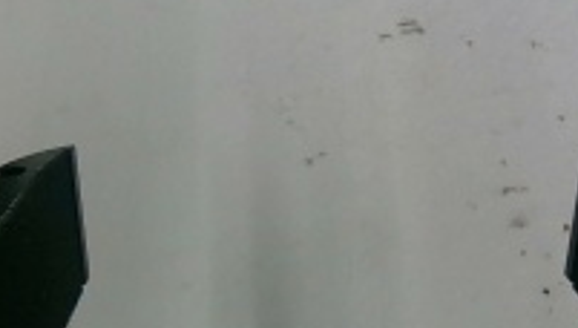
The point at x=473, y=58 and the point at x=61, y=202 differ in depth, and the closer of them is the point at x=61, y=202.
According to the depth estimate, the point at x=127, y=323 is 19.4 cm from the camera.
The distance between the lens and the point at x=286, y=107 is 21.4 cm.
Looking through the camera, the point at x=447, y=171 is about 20.8 cm away.
